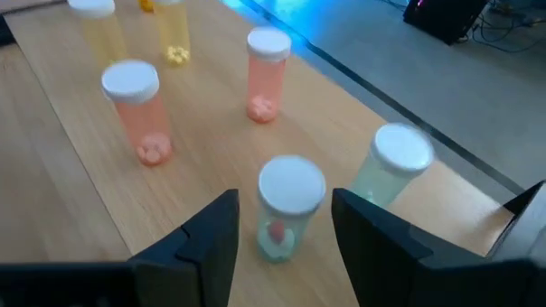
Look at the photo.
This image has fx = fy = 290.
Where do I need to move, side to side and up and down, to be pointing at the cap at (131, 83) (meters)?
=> Left 0.074 meters, up 0.037 meters
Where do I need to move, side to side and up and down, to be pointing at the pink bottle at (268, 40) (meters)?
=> Left 0.008 meters, up 0.056 meters
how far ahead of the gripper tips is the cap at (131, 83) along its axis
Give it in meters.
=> 0.047 meters
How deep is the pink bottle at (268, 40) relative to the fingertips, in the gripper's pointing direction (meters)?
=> 0.089 meters
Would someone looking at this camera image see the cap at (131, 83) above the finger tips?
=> Yes
